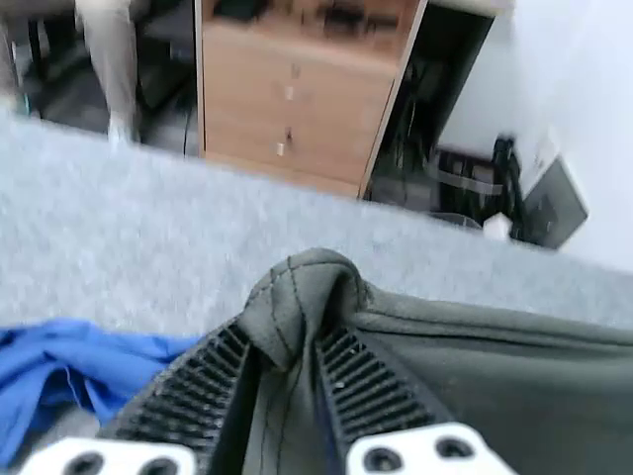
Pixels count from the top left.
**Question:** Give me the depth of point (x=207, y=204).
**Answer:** Approximately 54.2 centimeters.

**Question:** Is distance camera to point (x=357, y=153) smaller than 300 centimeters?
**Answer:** Yes

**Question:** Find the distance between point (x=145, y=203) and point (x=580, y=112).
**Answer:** That's roughly 105.9 centimeters.

